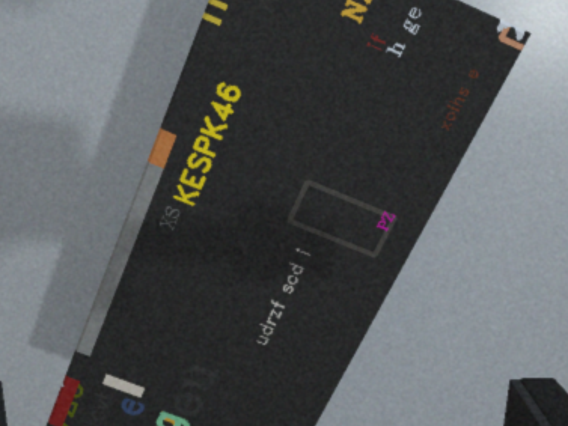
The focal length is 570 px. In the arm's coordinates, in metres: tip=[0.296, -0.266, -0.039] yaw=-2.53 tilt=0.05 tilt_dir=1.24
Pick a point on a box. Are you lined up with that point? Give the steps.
Box: at (279, 193)
Where the gripper would land: (266, 249)
Gap right in the picture ≈ 0.003 m
Gap up in the picture ≈ 0.016 m
Picture right, in the arm's axes = (cos(yaw), sin(yaw)) = (cos(-2.53), sin(-2.53)) = (-0.819, -0.574)
Picture up, in the arm's axes = (-sin(yaw), cos(yaw)) = (0.574, -0.819)
Move = gap right * picture right + gap up * picture up = 0.003 * (-0.819, -0.574) + 0.016 * (0.574, -0.819) = (0.007, -0.015) m
Goal = tip + move = (0.296, -0.266) + (0.007, -0.015) = (0.303, -0.281) m
Length of the move = sqrt(0.007^2 + (-0.015)^2) = 0.017 m
Lined up (within 0.02 m)? 0.017 < 0.02, so yes
